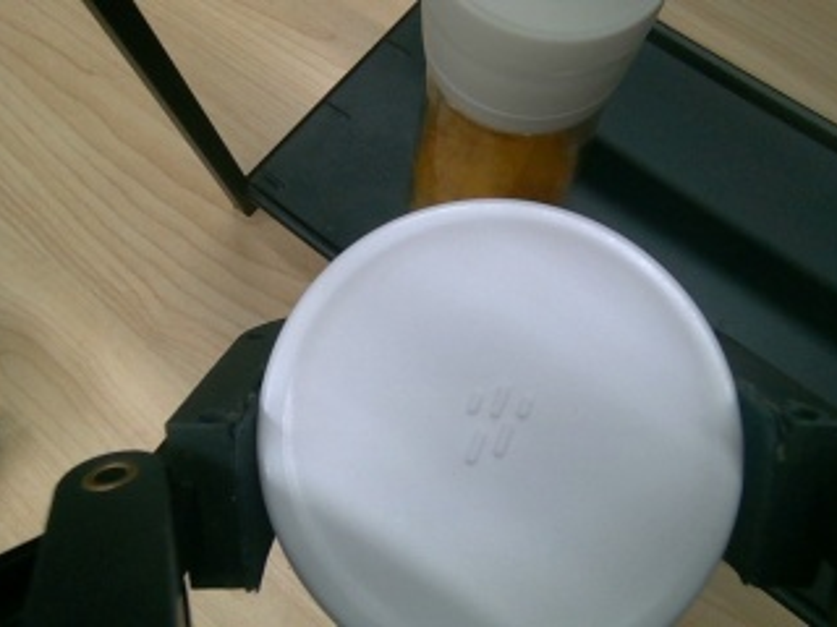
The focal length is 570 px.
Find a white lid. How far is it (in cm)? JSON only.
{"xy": [529, 58], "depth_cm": 12.3}
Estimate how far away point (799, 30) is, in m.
0.302
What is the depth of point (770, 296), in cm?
24.6
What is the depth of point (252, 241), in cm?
26.8
